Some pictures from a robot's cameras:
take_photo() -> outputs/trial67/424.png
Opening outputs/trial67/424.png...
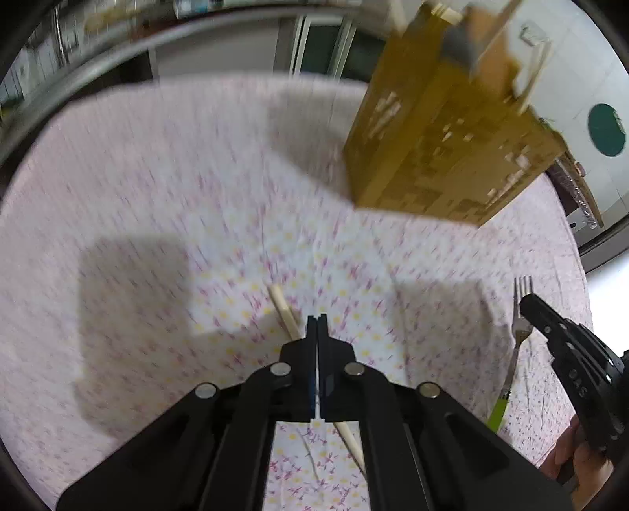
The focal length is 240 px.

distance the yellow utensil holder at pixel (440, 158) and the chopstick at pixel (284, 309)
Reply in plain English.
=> Best guess: 14.5 cm.
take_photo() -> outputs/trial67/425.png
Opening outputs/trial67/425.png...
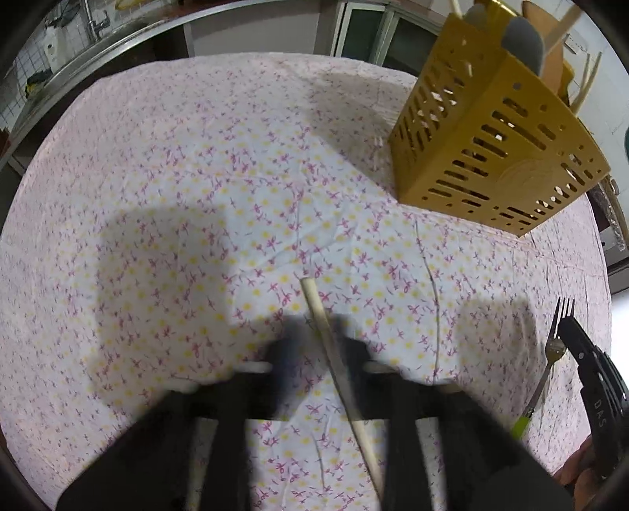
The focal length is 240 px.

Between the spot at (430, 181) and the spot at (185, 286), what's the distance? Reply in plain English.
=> They're about 16.4 cm apart.
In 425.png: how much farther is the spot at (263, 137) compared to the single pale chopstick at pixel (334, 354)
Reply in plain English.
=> About 3.8 cm.
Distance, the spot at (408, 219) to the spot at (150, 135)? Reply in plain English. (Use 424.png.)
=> Close to 27.0 cm.
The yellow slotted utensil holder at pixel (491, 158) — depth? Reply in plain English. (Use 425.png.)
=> Depth: 10.4 cm.
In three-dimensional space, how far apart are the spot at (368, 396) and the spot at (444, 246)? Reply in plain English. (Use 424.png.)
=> Estimated: 17.7 cm.
